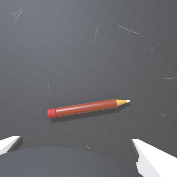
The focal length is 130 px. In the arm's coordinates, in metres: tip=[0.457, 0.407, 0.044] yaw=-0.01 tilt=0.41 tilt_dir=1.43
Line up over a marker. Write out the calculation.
Marker: at (85, 108)
Spot straight below the gripper: (79, 120)
Gap right in the picture ≈ 0.008 m
Gap up in the picture ≈ 0.022 m
Picture right, in the arm's axes = (cos(yaw), sin(yaw)) = (cos(-0.01), sin(-0.01)) = (1.000, -0.010)
Picture up, in the arm's axes = (-sin(yaw), cos(yaw)) = (0.010, 1.000)
Move = gap right * picture right + gap up * picture up = 0.008 * (1.000, -0.010) + 0.022 * (0.010, 1.000) = (0.008, 0.022) m
Target = tip + move = (0.457, 0.407) + (0.008, 0.022) = (0.465, 0.429) m
Distance to move = sqrt(0.008^2 + 0.022^2) = 0.023 m
Lined up before moving (within 0.02 m)? 0.023 >= 0.02, so no
